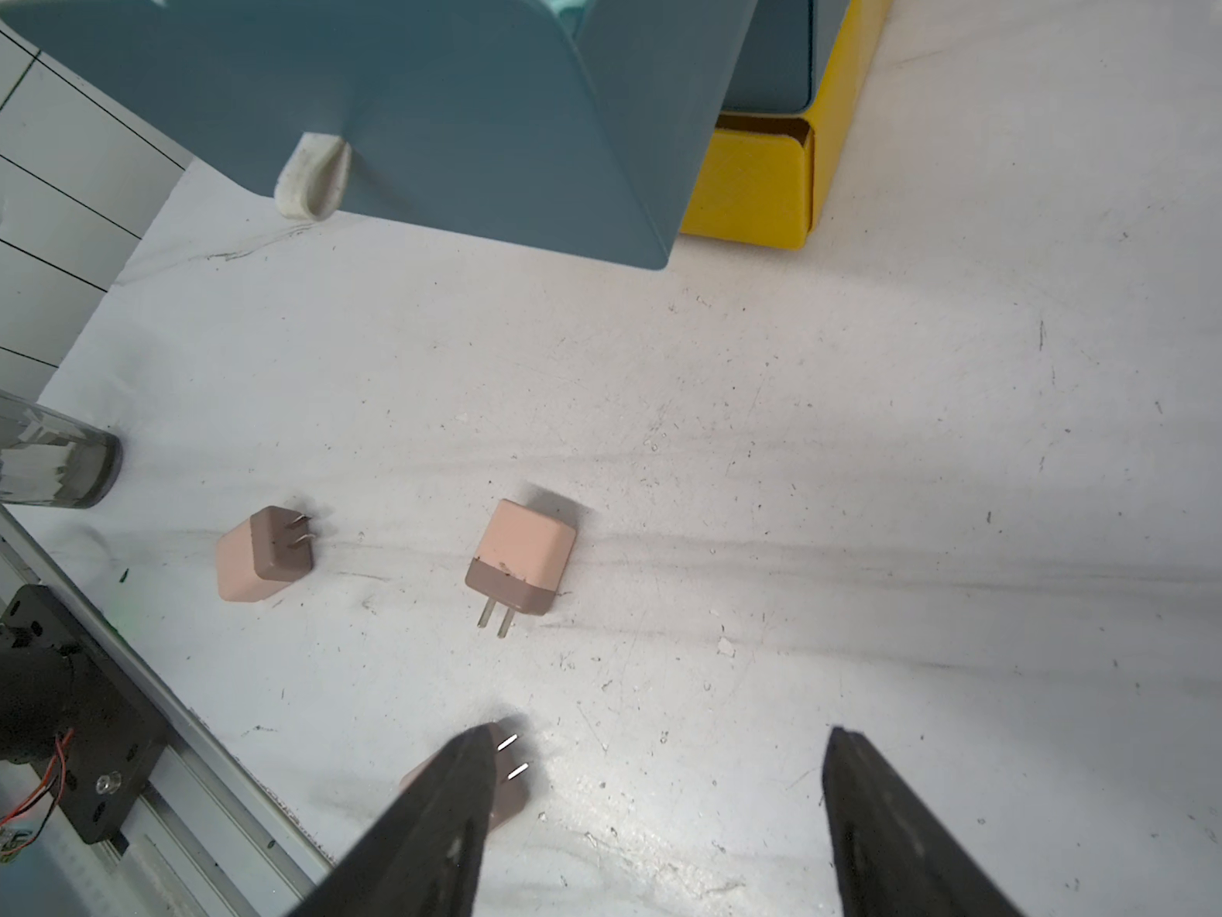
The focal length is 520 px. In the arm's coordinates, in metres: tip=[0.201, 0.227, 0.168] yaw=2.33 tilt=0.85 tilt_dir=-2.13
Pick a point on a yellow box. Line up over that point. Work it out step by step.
Yellow box: pixel (767, 169)
Going straight down, the gripper lands at: (754, 707)
Gap right in the image: about 0.024 m
Gap up in the image: about 0.221 m
Image right, in the arm's axes = (cos(yaw), sin(yaw)) = (cos(2.33), sin(2.33)) = (-0.688, 0.725)
Image up, in the arm's axes = (-sin(yaw), cos(yaw)) = (-0.725, -0.688)
Move = gap right * image right + gap up * image up = 0.024 * (-0.688, 0.725) + 0.221 * (-0.725, -0.688) = (-0.177, -0.135) m
Target = tip + move = (0.201, 0.227) + (-0.177, -0.135) = (0.024, 0.092) m
Distance to move = sqrt((-0.177)^2 + (-0.135)^2) = 0.223 m
Lined up before moving (within 0.02 m)? 0.223 >= 0.02, so no
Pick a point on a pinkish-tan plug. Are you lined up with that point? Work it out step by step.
Pinkish-tan plug: pixel (262, 556)
Going straight down, the gripper lands at: (754, 707)
Gap right in the image: about -0.283 m
Gap up in the image: about 0.070 m
Image right, in the arm's axes = (cos(yaw), sin(yaw)) = (cos(2.33), sin(2.33)) = (-0.688, 0.725)
Image up, in the arm's axes = (-sin(yaw), cos(yaw)) = (-0.725, -0.688)
Move = gap right * image right + gap up * image up = -0.283 * (-0.688, 0.725) + 0.070 * (-0.725, -0.688) = (0.144, -0.253) m
Target = tip + move = (0.201, 0.227) + (0.144, -0.253) = (0.345, -0.026) m
Distance to move = sqrt(0.144^2 + (-0.253)^2) = 0.291 m
Lined up (within 0.02 m)? 0.291 >= 0.02, so no
